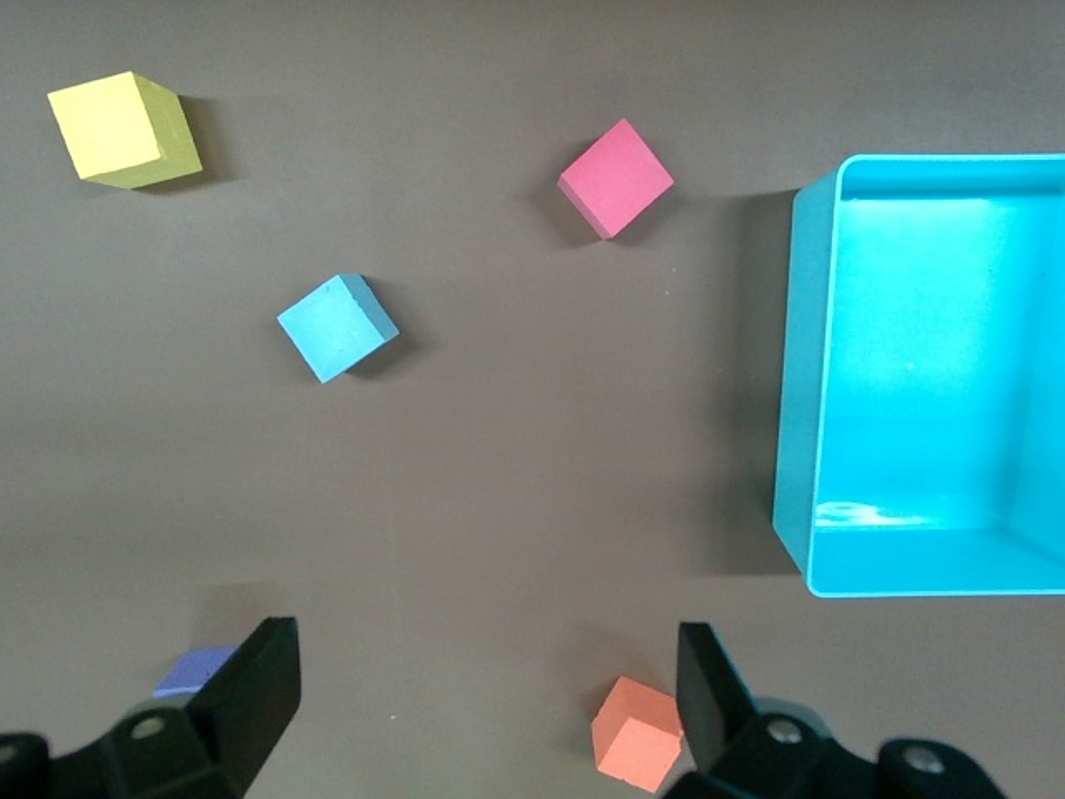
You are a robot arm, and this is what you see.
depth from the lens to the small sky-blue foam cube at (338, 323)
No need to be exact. 488 mm from the camera.
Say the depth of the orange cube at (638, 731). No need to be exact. It's about 557 mm away.
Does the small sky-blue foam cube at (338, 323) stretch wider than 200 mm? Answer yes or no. No.
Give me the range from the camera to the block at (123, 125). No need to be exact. That's 456 mm.
